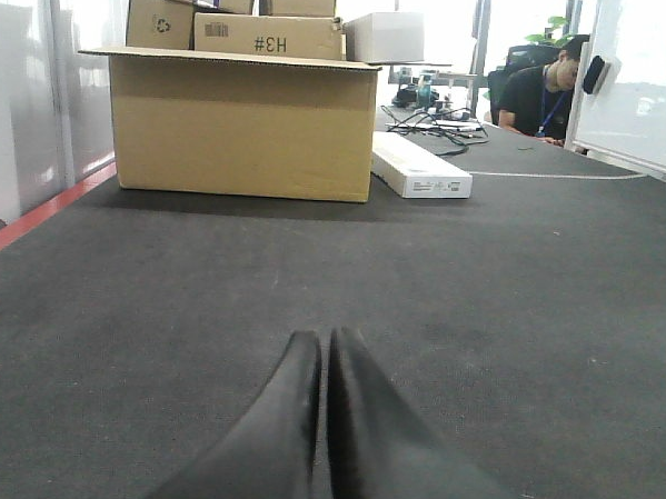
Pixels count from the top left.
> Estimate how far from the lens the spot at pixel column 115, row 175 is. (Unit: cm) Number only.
113.4
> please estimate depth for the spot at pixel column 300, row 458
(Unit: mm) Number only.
73
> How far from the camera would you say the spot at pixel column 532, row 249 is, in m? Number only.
0.809
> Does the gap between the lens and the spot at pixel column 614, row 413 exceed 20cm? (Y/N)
Y
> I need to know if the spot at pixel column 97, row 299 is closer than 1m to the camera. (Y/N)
Y
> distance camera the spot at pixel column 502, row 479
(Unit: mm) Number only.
365
